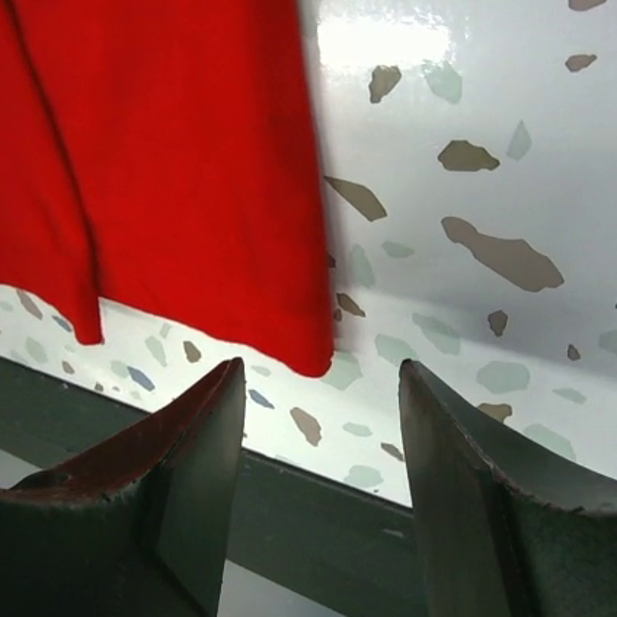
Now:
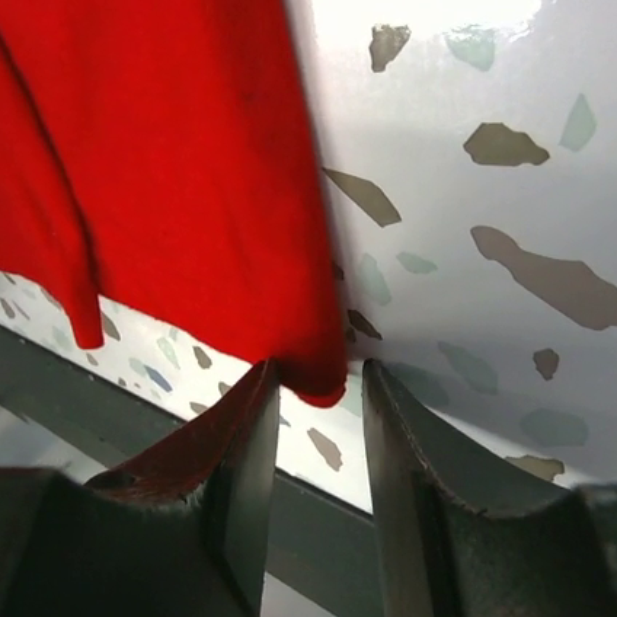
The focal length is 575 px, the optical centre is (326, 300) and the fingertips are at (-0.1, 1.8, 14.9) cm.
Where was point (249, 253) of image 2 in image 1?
[258, 248]
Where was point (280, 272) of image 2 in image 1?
[284, 262]
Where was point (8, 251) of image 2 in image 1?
out of view
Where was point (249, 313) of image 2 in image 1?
[251, 301]
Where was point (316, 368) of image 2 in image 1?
[310, 344]
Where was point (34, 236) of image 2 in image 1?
[37, 245]
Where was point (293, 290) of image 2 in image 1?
[295, 276]
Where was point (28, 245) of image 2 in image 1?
[27, 254]
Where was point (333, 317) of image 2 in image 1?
[325, 301]
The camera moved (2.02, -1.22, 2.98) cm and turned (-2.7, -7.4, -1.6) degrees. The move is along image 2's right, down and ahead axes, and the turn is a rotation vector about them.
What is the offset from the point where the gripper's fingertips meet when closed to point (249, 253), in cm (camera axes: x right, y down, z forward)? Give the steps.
Match in image 1: (258, 248)
Lens distortion: small
With the camera's turn undone = (258, 248) rotated by (2.7, 7.4, 1.6) degrees = (334, 220)
Parallax in x = 334 − 249 = 85 px
Pixels from centre = 334 − 326 = 8 px
Depth = (focal length × move right − pixels from centre × move ahead) / parallax = (575 × 2.02 − 8 × 2.98) / 85 = (1161.5 − 23.84) / 85 = 1137.66 / 85 = 13.4 cm
Right of the camera = (x − centre x) × depth / focal length = (249 − 326) × 13.4 / 575 = -1.8 cm
Down from the camera = (y − centre y) × depth / focal length = (253 − 300) × 13.4 / 575 = -1.1 cm
From the fingertips = (right, down, depth) − fingertips = (-1.8, -1.1, 13.4) − (-0.1, 1.8, 14.9) = (-1.7, -2.9, -1.5) cm
Between the fingers? no
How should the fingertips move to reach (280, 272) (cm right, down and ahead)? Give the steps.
Match in image 1: (284, 262)
Lens distortion: small
With the camera's turn undone = (284, 262) rotated by (2.7, 7.4, 1.6) degrees = (360, 235)
Parallax in x = 360 − 280 = 80 px
Pixels from centre = 360 − 326 = 34 px
Depth = (focal length × move right − pixels from centre × move ahead) / parallax = (575 × 2.02 − 34 × 2.98) / 80 = (1161.5 − 101.32) / 80 = 1060.18 / 80 = 13.3 cm
Right of the camera = (x − centre x) × depth / focal length = (280 − 326) × 13.3 / 575 = -1.1 cm
Down from the camera = (y − centre y) × depth / focal length = (272 − 300) × 13.3 / 575 = -0.6 cm
From the fingertips = (right, down, depth) − fingertips = (-1.1, -0.6, 13.3) − (-0.1, 1.8, 14.9) = (-1.0, -2.4, -1.6) cm
Between the fingers? no
